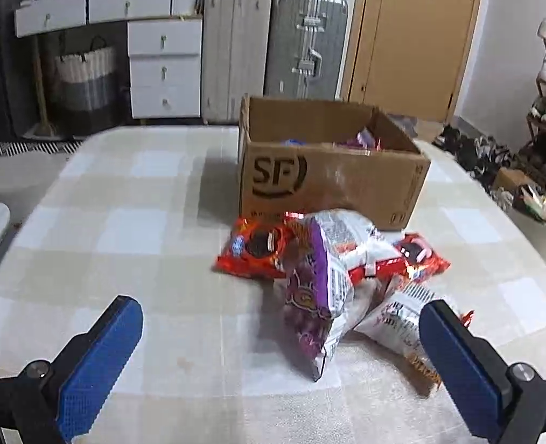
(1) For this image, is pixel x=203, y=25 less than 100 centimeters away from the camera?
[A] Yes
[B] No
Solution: B
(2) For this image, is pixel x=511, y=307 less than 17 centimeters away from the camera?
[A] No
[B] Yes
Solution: A
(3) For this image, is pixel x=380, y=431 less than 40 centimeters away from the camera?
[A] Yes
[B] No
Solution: A
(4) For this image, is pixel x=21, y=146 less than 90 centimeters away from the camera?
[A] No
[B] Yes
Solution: A
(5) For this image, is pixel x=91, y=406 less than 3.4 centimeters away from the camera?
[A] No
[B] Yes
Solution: A
